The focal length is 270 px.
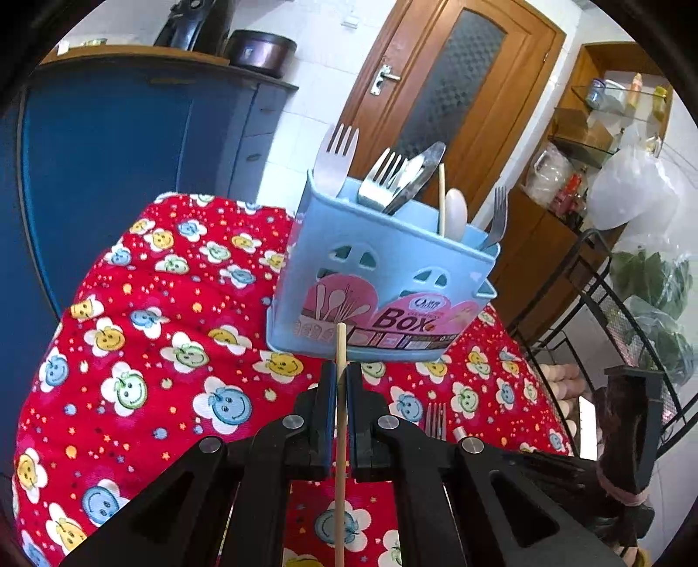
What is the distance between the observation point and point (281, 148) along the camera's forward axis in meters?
1.220

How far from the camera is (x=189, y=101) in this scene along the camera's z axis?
0.444m

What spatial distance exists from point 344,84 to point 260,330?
1.298 m

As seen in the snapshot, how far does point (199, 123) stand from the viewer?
0.545 metres

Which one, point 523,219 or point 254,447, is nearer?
point 254,447

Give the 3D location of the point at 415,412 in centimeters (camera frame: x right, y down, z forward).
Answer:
(6.3, 9.8, 21.3)

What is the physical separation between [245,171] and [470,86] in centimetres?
116.9

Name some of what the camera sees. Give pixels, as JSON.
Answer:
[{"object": "thin wooden stick", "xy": [340, 436]}]

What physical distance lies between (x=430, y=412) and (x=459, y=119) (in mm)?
1369

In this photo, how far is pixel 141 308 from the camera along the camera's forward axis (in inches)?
7.40

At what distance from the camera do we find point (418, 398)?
0.224 metres

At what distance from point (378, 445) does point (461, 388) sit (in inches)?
8.18

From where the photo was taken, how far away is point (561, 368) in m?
0.429

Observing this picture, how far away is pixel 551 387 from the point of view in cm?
37.3

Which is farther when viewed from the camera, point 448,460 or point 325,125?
point 325,125

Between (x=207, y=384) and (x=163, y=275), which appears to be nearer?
(x=207, y=384)

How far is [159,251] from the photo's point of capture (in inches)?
9.71

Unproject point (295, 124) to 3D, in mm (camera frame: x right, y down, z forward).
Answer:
(-241, -873, 1136)
